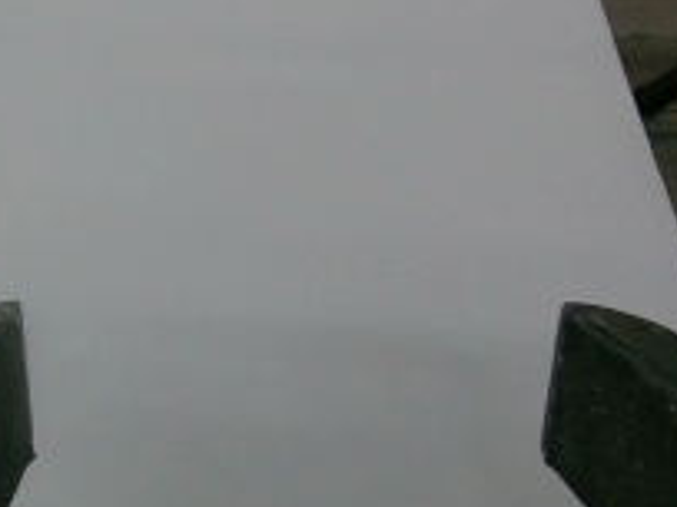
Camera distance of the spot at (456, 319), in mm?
154 mm
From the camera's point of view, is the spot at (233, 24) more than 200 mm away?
yep
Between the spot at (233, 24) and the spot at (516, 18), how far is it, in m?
0.091 m
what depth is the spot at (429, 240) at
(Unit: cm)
17.0 cm
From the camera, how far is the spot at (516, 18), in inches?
9.5 in
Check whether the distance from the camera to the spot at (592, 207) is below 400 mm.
yep
